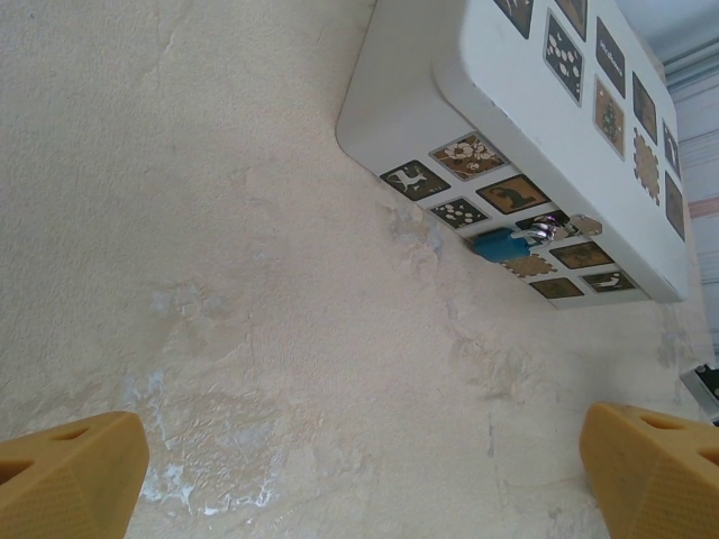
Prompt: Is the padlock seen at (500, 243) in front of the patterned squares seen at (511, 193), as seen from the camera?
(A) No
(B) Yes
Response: (A) No

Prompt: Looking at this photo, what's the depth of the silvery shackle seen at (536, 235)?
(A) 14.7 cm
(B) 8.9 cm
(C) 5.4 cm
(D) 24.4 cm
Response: (D) 24.4 cm

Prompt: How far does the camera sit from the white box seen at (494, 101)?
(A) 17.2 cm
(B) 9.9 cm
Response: (A) 17.2 cm

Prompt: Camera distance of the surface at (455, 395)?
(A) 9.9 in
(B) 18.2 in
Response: (A) 9.9 in

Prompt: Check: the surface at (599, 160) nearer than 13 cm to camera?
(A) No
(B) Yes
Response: (A) No

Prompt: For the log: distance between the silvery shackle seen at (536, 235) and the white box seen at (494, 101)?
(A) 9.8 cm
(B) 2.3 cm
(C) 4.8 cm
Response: (A) 9.8 cm

